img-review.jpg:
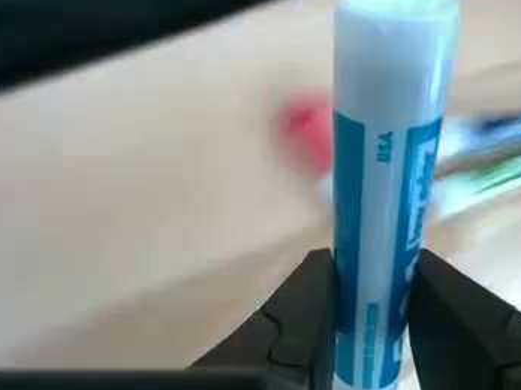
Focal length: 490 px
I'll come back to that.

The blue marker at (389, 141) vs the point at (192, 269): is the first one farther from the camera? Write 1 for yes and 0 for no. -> 0
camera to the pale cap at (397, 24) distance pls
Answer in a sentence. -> The distance between the lens and the pale cap at (397, 24) is 2.5 inches.
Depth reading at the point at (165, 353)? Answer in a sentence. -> Relative to the camera, the point at (165, 353) sits at a depth of 7.1 inches.
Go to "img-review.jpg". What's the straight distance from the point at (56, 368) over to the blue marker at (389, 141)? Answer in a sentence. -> In the real scene, the point at (56, 368) and the blue marker at (389, 141) are separated by 5.5 inches, point to point.
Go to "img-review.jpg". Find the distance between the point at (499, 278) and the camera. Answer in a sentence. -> The point at (499, 278) lies at roughly 10.4 inches from the camera.
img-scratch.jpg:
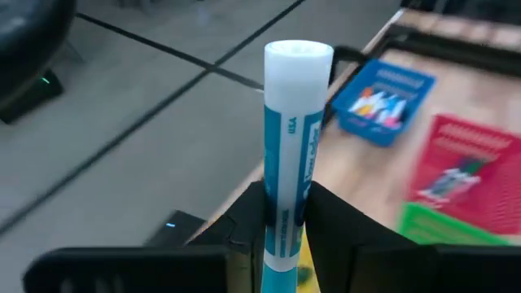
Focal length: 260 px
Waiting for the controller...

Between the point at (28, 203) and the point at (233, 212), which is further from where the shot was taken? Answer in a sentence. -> Between the point at (233, 212) and the point at (28, 203), the object deeper in the scene is the point at (28, 203).
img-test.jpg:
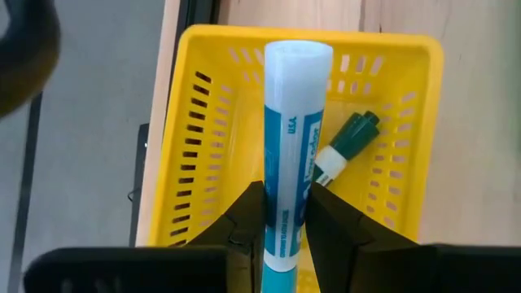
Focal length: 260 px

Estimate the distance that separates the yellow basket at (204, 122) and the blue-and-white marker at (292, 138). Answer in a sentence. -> The Euclidean distance from the yellow basket at (204, 122) to the blue-and-white marker at (292, 138) measures 3.2 inches.
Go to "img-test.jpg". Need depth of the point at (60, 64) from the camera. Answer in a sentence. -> Measured from the camera, the point at (60, 64) is 53.0 inches away.
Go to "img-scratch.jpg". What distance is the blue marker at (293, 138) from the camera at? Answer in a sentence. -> The estimated depth of the blue marker at (293, 138) from the camera is 3.1 inches.
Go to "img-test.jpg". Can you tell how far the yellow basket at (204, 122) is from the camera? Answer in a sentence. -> The yellow basket at (204, 122) has a depth from the camera of 5.8 inches.
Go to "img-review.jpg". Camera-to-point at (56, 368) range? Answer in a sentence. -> The point at (56, 368) is at a depth of 6.5 inches.
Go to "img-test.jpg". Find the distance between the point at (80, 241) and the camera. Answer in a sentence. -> Measured from the camera, the point at (80, 241) is 50.0 inches away.
